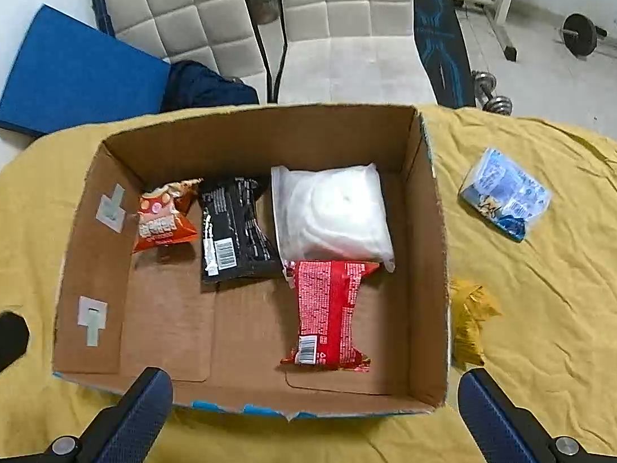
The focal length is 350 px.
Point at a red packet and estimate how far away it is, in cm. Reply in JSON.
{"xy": [327, 308], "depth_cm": 29.9}
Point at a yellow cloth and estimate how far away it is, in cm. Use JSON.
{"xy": [569, 312], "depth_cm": 32.0}
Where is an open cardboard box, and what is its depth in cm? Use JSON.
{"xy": [428, 256], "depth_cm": 28.1}
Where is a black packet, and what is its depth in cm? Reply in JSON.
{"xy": [232, 234], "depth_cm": 36.0}
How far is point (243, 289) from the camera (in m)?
0.36
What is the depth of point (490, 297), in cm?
31.0
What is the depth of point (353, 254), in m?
0.31
